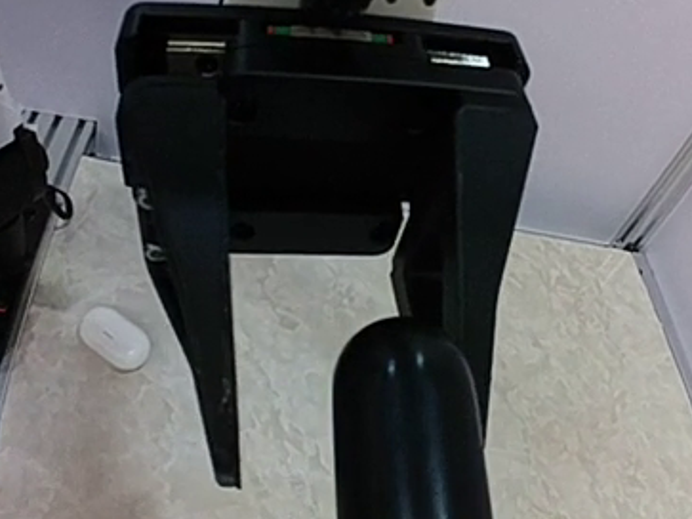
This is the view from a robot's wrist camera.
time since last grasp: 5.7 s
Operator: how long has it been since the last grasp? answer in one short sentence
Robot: it's been 5.7 s since the last grasp.
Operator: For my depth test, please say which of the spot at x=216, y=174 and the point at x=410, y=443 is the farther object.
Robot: spot at x=216, y=174
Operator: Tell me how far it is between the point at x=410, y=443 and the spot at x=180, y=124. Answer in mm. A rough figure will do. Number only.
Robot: 76
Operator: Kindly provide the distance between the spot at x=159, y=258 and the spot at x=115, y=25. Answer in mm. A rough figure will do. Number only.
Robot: 557
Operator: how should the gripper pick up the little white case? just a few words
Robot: gently, by its sides
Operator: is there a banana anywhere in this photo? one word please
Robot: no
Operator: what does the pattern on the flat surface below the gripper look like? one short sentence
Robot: it has a mottled, marble-like pattern in beige and cream.
